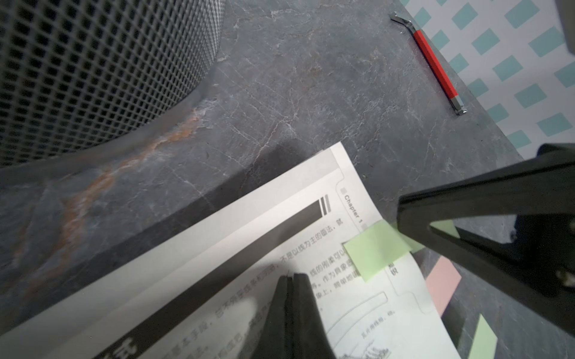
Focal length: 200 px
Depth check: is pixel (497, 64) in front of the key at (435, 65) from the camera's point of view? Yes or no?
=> No
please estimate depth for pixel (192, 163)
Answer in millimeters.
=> Approximately 116 mm
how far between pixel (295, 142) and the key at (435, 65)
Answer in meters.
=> Approximately 0.300 m
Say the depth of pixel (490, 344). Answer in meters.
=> Approximately 0.139 m
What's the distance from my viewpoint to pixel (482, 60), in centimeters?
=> Approximately 37.8 cm
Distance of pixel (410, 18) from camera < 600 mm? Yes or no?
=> Yes
